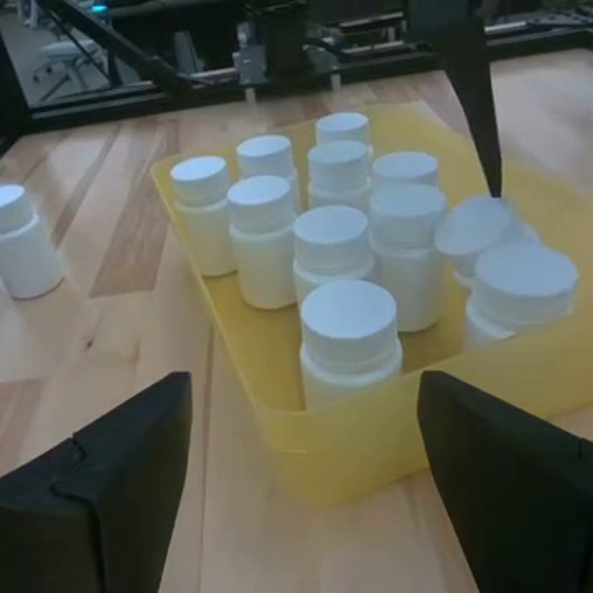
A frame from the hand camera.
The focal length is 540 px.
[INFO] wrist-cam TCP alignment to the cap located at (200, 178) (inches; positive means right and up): -1.8, 0.4
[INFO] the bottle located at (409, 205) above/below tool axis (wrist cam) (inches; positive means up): 0.3
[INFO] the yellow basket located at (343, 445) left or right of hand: right
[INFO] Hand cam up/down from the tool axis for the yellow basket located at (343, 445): down
